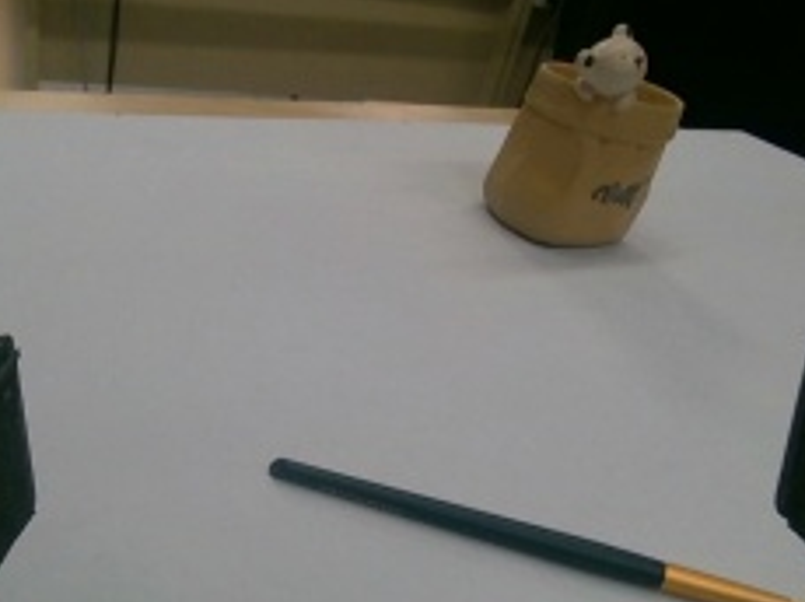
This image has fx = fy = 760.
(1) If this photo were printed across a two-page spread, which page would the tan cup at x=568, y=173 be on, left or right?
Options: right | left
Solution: right
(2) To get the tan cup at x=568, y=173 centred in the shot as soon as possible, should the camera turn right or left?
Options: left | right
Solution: right
